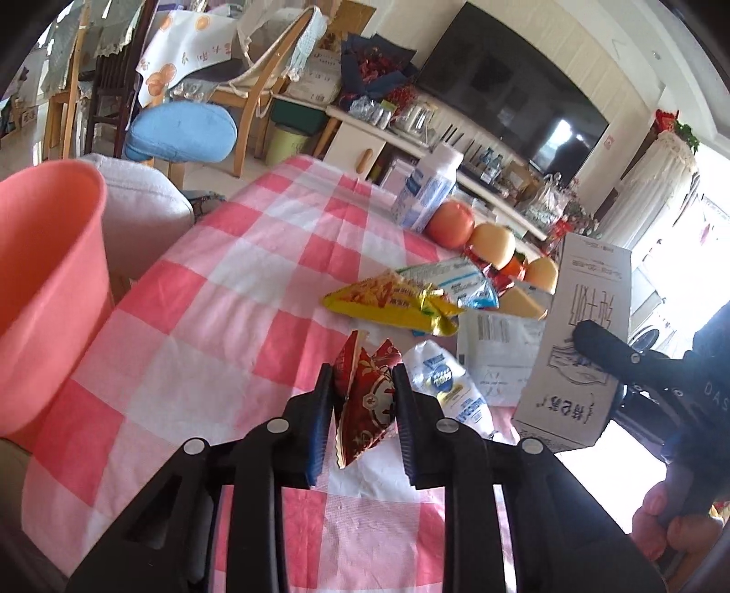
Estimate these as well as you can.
Sanity check: how long is the yellow wrapper near (391, 299) really in meters? Answer in a sentence.
=> Measured end to end, the yellow wrapper near (391, 299) is approximately 0.096 m.
When you look at this picture and think about how far things are from the camera, which would you say is nearer, the red wrapper near (368, 410) or the yellow wrapper near (391, 299)? Answer in a sentence.
=> From the camera's viewpoint, the closer of the red wrapper near (368, 410) and the yellow wrapper near (391, 299) is the red wrapper.
If I drew a straight line from the blue stool near (181, 132) to the red wrapper near (368, 410), how long would it be in meters? Answer in a sentence.
=> The red wrapper near (368, 410) lies at a distance from the blue stool near (181, 132) of about 0.612 m.
